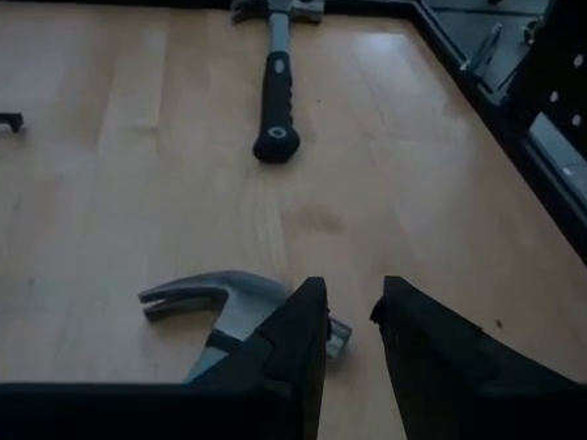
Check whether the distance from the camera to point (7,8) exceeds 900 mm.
No
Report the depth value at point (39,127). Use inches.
13.3 in
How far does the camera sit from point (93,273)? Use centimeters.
25.5 cm
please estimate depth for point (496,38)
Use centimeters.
44.7 cm
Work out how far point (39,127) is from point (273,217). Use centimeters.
20.3 cm
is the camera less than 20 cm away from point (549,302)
No
